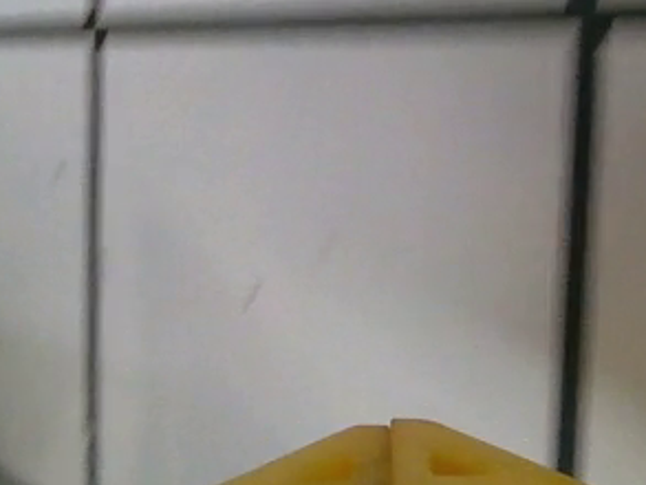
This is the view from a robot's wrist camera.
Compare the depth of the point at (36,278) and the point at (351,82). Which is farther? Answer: The point at (36,278) is farther.
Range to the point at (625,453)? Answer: About 10.2 centimetres.
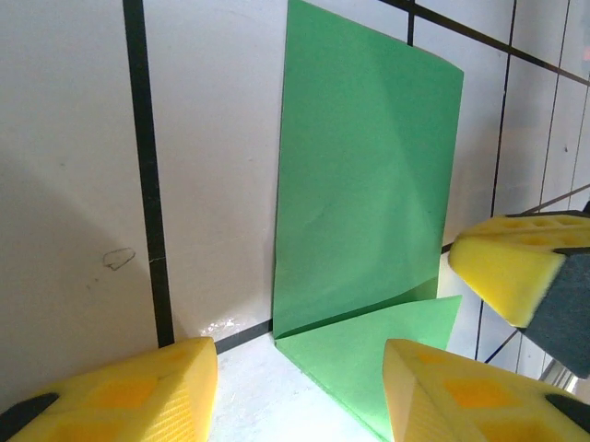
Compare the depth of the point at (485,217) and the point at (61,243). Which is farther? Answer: The point at (485,217) is farther.
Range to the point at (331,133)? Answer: About 11.3 centimetres.
